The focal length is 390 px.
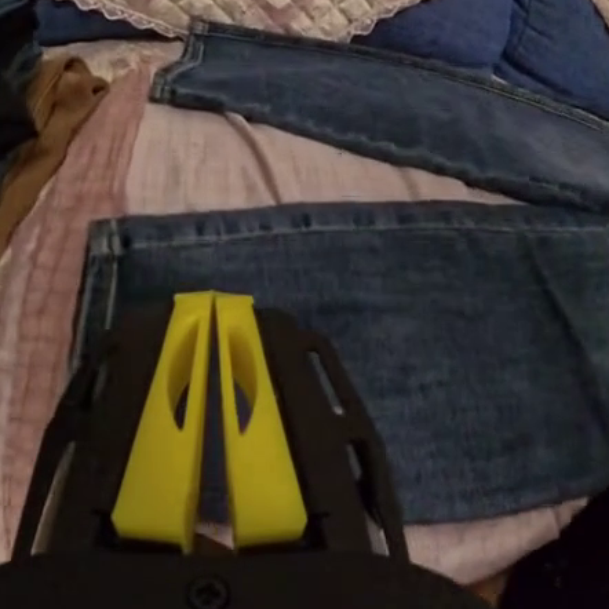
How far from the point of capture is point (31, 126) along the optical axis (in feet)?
0.876

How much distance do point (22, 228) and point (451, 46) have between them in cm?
74.7

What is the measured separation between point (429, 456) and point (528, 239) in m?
0.275

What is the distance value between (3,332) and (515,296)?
460 mm

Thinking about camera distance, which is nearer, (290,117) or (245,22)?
(290,117)

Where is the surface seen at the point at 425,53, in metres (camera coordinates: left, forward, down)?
(-0.243, 0.622, -0.449)

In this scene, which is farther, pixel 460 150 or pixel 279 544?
pixel 460 150

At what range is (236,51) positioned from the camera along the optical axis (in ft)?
1.703

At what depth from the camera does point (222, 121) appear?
0.424 metres

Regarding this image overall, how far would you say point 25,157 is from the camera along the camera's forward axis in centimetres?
34.3

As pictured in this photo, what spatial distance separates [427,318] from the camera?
329 millimetres

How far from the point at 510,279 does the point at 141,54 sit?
611 mm

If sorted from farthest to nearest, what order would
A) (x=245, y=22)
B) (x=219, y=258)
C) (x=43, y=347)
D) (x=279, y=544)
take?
(x=245, y=22) > (x=219, y=258) > (x=43, y=347) > (x=279, y=544)

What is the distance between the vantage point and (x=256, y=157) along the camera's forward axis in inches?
15.60

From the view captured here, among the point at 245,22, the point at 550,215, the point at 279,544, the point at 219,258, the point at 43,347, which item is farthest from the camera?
the point at 245,22

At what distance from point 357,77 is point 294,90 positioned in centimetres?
13.1

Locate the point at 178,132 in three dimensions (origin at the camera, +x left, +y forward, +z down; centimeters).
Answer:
(13.5, 39.7, -19.5)

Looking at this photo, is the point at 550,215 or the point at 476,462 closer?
the point at 476,462

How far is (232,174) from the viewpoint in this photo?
37.6cm

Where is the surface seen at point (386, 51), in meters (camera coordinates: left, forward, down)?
(-0.167, 0.613, -0.443)

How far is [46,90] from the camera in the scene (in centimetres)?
38.4

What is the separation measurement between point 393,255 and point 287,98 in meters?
0.255

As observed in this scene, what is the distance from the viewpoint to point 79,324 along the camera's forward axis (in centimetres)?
25.7
